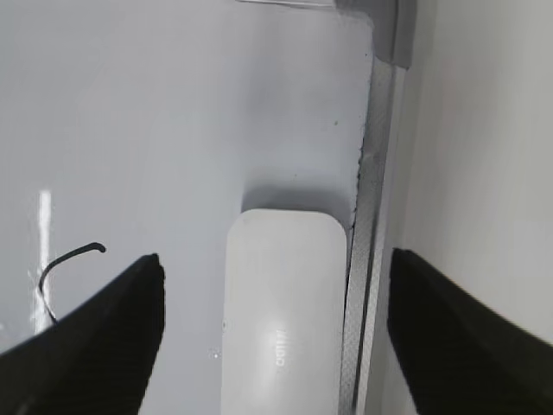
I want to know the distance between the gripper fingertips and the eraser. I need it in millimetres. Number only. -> 133
